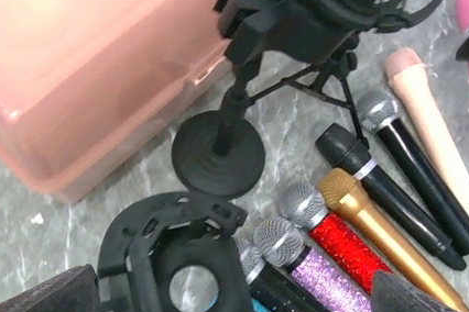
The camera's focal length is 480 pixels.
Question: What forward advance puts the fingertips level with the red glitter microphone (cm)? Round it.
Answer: 26 cm

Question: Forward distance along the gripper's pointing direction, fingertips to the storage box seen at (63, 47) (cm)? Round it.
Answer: 23 cm

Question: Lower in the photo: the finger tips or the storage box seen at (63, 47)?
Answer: The finger tips

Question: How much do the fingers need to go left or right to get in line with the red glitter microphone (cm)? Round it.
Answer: Right: 6 cm

